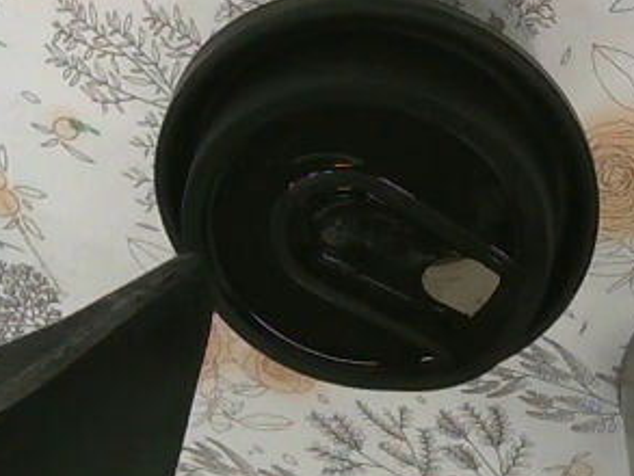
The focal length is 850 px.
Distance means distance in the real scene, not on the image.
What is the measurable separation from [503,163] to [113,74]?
0.168m

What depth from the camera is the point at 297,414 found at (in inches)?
13.35

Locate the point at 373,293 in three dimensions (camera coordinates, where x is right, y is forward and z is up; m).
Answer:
(0.012, 0.177, -0.011)

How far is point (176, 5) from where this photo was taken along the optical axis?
0.260 m

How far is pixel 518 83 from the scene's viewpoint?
14.8 centimetres

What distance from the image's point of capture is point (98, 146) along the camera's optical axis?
293mm

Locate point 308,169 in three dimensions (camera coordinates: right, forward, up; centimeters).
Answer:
(-0.1, 15.9, 1.3)

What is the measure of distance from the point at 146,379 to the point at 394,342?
72mm

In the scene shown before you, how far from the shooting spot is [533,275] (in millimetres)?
161

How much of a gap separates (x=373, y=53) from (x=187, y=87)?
37mm

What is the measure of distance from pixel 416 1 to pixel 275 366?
20.4 centimetres

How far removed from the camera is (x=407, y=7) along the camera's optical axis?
0.482 ft

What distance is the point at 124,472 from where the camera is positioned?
0.386ft

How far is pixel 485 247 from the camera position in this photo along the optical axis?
0.515 ft

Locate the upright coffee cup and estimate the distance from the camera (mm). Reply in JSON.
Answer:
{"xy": [375, 189], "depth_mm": 155}

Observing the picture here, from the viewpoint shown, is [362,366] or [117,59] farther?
[117,59]

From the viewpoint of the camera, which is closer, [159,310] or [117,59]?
[159,310]
